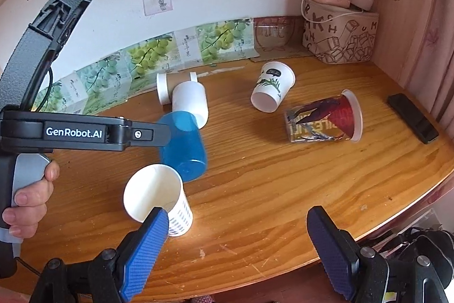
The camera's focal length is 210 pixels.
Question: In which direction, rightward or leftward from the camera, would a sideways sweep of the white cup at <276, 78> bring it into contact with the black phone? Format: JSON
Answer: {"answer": "rightward"}

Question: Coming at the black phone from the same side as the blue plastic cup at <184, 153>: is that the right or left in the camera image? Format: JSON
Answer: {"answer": "left"}

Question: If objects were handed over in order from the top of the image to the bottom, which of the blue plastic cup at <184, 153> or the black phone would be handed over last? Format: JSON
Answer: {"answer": "the blue plastic cup"}

